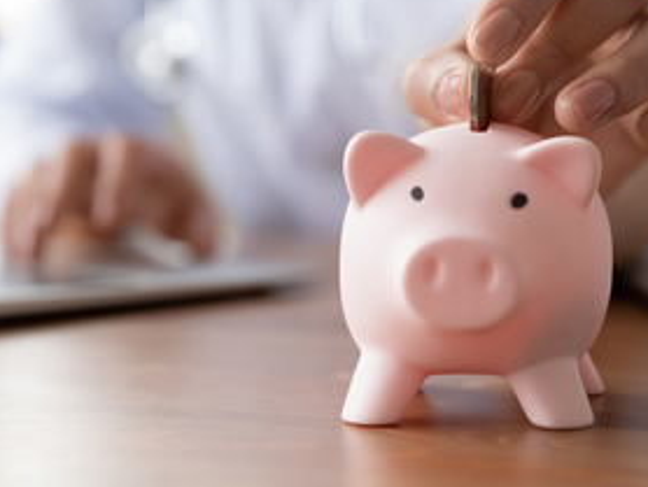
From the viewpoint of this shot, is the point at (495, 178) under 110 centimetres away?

Yes.

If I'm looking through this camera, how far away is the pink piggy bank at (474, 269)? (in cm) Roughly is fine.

49 centimetres.

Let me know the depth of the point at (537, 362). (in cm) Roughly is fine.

50 centimetres.

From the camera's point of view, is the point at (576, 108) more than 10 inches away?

Yes.

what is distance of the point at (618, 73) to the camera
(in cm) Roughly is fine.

53 centimetres.

